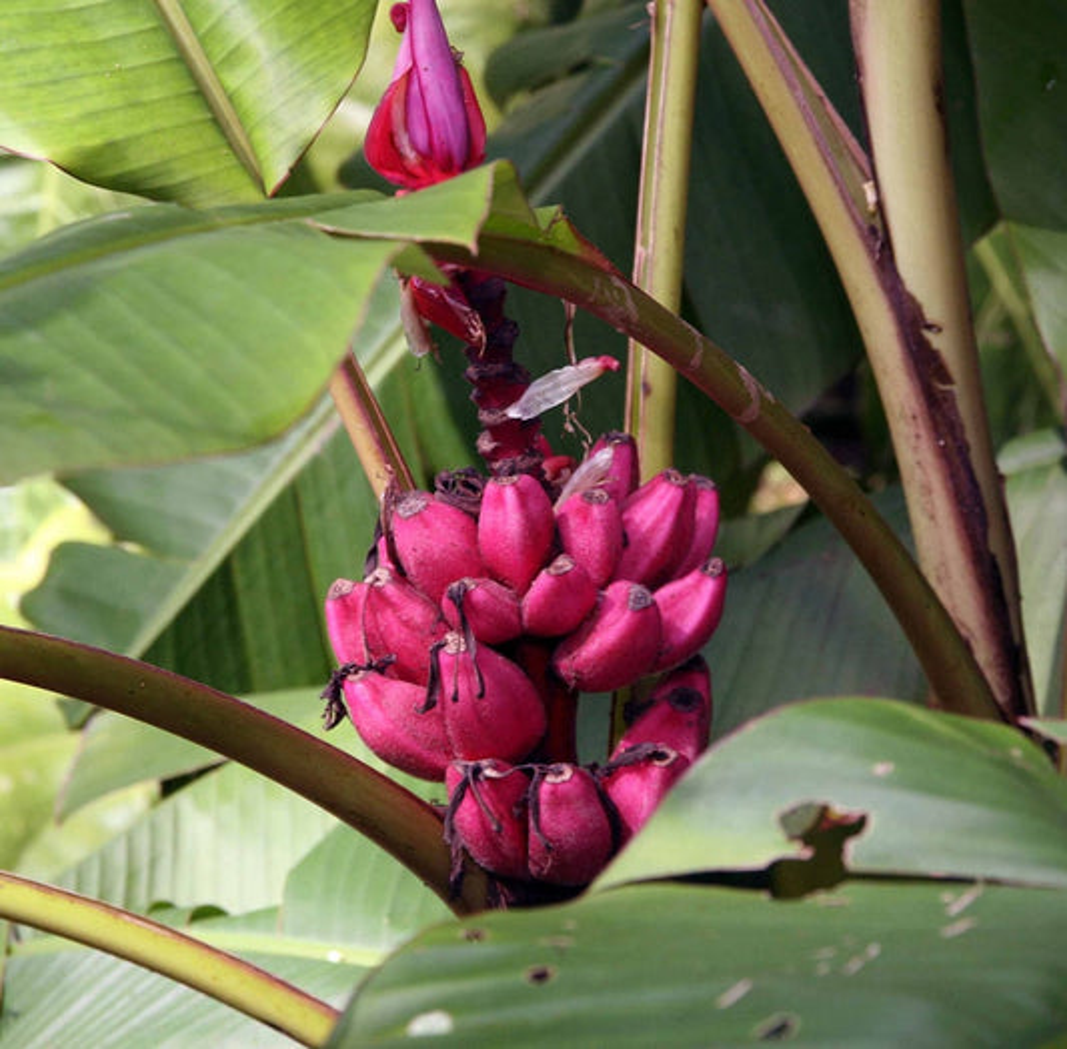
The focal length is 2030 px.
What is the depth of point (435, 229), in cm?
51.9
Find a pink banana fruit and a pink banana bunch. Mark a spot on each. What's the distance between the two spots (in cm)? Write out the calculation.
Pink banana fruit: pixel (485, 701), depth ≈ 65.6 cm
Pink banana bunch: pixel (533, 647), depth ≈ 69.4 cm
Gap in the image plane ≈ 2.2 cm
Depth gap = 69.4 − 65.6 = 3.8 cm
Distance = √(gap in the image plane² + depth gap²) = √(2.2² + 3.8²) = 4.4 cm
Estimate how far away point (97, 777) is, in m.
0.883
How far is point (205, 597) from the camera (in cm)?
92.4
